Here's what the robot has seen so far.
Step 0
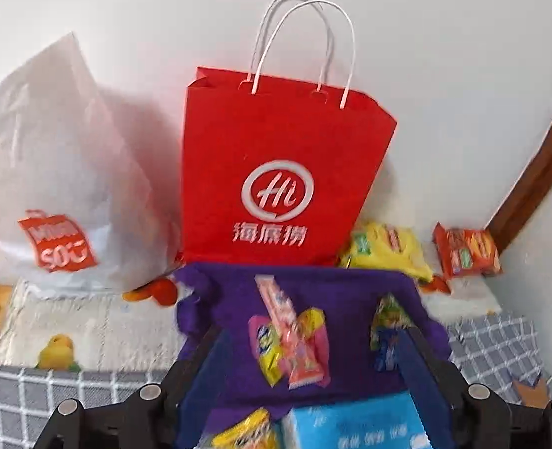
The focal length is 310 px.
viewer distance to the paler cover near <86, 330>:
33 centimetres
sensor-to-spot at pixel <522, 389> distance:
33 centimetres
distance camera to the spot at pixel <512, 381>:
35 centimetres
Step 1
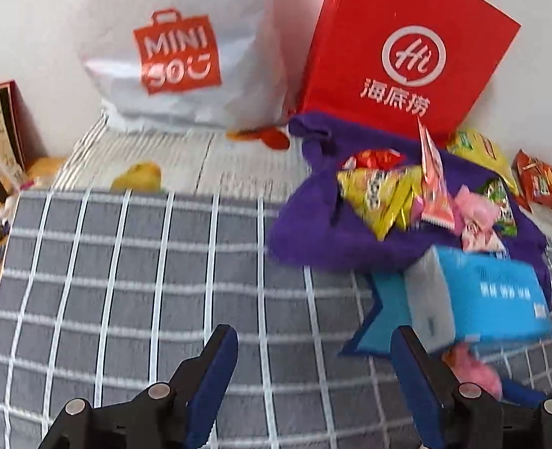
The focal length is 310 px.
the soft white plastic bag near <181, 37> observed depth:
26 centimetres
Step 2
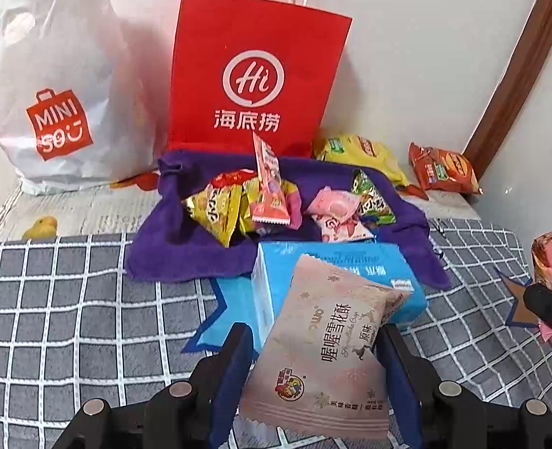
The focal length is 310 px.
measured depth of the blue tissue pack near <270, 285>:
25 centimetres
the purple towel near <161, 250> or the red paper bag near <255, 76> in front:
the purple towel
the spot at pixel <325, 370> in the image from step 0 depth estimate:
29 centimetres
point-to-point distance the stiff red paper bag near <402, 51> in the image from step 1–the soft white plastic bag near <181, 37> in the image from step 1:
25 centimetres
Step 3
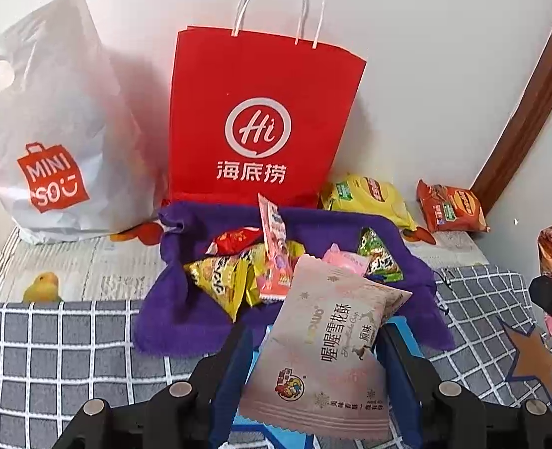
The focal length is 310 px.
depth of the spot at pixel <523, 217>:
54 centimetres
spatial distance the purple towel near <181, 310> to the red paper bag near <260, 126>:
24 centimetres
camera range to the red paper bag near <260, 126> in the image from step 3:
38 centimetres
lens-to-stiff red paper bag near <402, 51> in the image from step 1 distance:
31 centimetres
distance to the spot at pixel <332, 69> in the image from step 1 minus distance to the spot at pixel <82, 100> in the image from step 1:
-12 centimetres
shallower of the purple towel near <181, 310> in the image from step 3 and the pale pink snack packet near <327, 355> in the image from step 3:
the pale pink snack packet
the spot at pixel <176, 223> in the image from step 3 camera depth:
38 centimetres
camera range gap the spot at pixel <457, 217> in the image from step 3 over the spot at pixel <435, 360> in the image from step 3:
24 centimetres
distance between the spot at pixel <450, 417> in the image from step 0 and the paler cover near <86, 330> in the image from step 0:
41 centimetres
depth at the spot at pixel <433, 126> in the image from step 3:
53 centimetres
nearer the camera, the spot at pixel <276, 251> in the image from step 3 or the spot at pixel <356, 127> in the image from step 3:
the spot at pixel <276, 251> in the image from step 3
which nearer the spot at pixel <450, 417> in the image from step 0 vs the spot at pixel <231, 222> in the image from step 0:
the spot at pixel <450, 417> in the image from step 0
